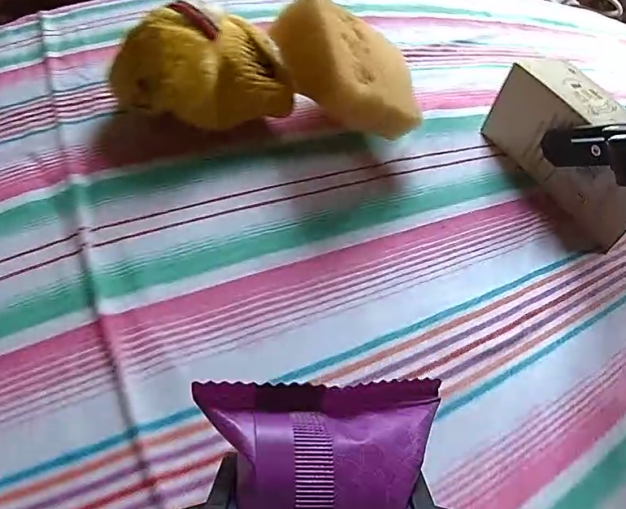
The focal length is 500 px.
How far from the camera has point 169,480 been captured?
4.85 inches

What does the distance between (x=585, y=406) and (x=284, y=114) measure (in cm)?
17.8

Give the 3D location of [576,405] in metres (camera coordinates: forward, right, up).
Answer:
(0.164, 0.101, -0.054)

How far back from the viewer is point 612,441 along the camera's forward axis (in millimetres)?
157

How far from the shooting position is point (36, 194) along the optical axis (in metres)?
0.180

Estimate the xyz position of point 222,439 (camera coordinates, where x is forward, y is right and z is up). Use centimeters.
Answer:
(13.3, -2.6, -5.2)

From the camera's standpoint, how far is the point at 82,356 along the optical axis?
142 millimetres

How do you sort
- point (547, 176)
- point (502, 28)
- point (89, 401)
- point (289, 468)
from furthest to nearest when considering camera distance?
point (502, 28) > point (547, 176) > point (89, 401) > point (289, 468)

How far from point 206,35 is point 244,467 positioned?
180 millimetres

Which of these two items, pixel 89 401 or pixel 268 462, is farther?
pixel 89 401

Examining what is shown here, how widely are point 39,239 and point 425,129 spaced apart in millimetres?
191

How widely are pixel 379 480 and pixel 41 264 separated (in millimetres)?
139

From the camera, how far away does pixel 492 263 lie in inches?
7.85

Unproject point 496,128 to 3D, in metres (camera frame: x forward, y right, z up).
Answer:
(0.261, 0.102, 0.073)

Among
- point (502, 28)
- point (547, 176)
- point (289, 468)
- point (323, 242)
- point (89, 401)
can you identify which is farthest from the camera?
point (502, 28)

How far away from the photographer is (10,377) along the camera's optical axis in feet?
0.435

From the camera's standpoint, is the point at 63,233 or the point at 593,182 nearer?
the point at 63,233

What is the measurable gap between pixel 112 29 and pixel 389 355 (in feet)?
0.838

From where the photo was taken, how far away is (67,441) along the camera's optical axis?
124 millimetres

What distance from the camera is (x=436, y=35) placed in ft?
1.132

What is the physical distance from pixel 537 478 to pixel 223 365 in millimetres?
112

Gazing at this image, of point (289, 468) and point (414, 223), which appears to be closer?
point (289, 468)

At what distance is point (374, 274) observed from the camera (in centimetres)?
18.3
